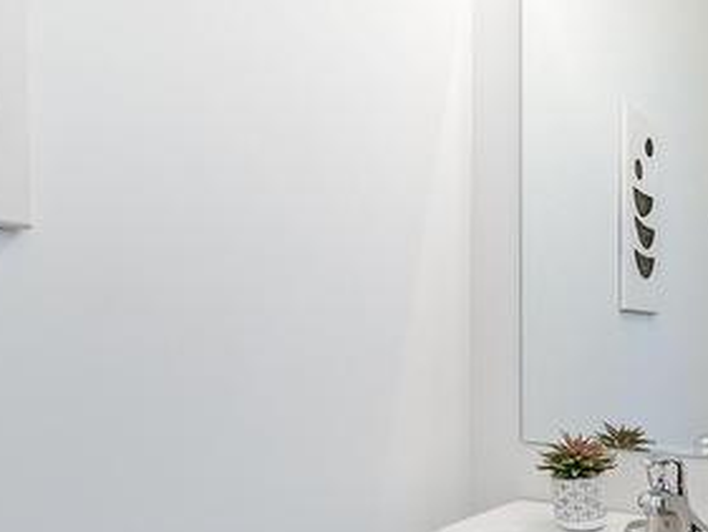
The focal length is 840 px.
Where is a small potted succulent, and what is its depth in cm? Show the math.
Location: (578, 480)
Opposite edges: (570, 434), (583, 530)
Size in pixels = √((583 - 570)² + (530 - 434)²) = 97 px
Real size ≈ 12.3 cm
Depth = focal length · real size / size in pixels = 840 · 12.3 / 97 = 106.5 cm
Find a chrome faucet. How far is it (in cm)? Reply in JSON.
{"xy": [673, 510], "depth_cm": 100.8}
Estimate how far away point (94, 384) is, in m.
0.822
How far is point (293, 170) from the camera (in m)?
1.004
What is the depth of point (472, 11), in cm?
127.3
